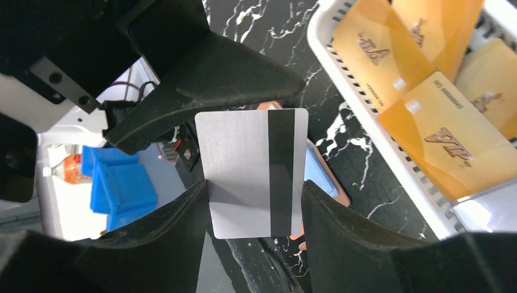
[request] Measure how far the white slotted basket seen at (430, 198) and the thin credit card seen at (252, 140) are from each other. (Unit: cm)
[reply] ~14.7 cm
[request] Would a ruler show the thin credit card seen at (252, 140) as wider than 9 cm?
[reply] No
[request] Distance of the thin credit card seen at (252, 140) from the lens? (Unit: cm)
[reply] ~13.2 cm
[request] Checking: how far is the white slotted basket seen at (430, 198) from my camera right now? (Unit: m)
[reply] ~0.192 m
